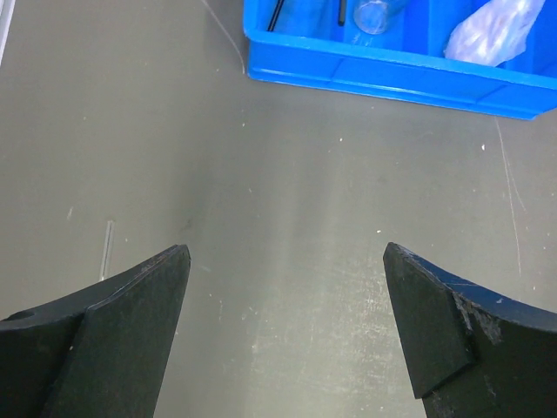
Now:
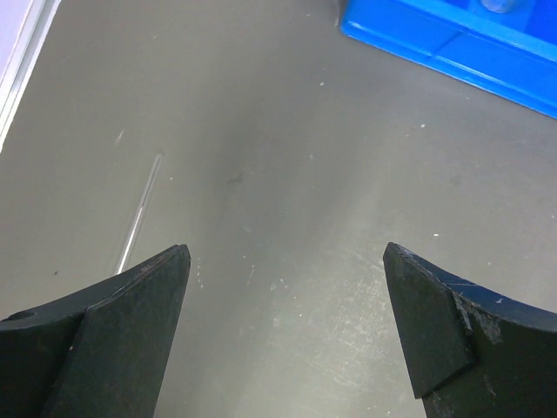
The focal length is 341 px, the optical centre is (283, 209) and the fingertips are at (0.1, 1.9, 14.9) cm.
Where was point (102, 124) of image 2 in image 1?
[51, 205]
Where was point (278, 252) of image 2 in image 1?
[241, 283]
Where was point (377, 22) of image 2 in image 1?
[276, 63]
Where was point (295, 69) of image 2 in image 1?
[217, 117]
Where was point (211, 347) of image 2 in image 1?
[199, 389]
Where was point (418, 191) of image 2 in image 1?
[352, 196]
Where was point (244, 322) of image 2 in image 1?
[225, 357]
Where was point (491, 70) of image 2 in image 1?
[384, 81]
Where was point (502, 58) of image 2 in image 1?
[387, 72]
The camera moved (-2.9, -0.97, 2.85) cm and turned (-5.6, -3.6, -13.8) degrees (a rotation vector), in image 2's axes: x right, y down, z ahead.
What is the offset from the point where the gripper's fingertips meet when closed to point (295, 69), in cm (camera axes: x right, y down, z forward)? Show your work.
Same point in image 1: (217, 117)
Lens distortion: small
Corrected for the turn = (217, 117) rotated by (5.6, 3.6, 13.8) degrees = (265, 70)
Shift in x = 265 - 295 = -30 px
Pixels from centre = 265 - 283 = -18 px
Depth = (focal length × move right - pixels from centre × move ahead) / shift = (341 × (-2.9) - (-18) × 2.85) / (-30) = (-988.9 - (-51.3)) / (-30) = -937.6 / (-30) = 31.3 cm
Right of the camera ≈ 1.2 cm
Down from the camera ≈ -13.0 cm
Offset = (right, down, depth) - fingertips = (1.2, -13.0, 31.3) - (0.1, 1.9, 14.9) = (1.1, -14.9, 16.4) cm
Between the fingers? no
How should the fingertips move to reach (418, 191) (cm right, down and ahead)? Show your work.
Same point in image 1: (352, 196)
Lens distortion: small
Corrected for the turn = (352, 196) rotated by (5.6, 3.6, 13.8) degrees = (380, 182)
Shift in x = 380 - 418 = -38 px
Pixels from centre = 380 - 283 = 97 px
Depth = (focal length × move right - pixels from centre × move ahead) / shift = (341 × (-2.9) - 97 × 2.85) / (-38) = (-988.9 - 276.45) / (-38) = -1265.35 / (-38) = 33.3 cm
Right of the camera = (x - centre x) × depth / focal length = (418 - 283) × 33.3 / 341 = 13.2 cm
Down from the camera = (y - centre y) × depth / focal length = (191 - 209) × 33.3 / 341 = -1.8 cm
Offset = (right, down, depth) - fingertips = (13.2, -1.8, 33.3) - (0.1, 1.9, 14.9) = (13.1, -3.7, 18.4) cm
Between the fingers? no
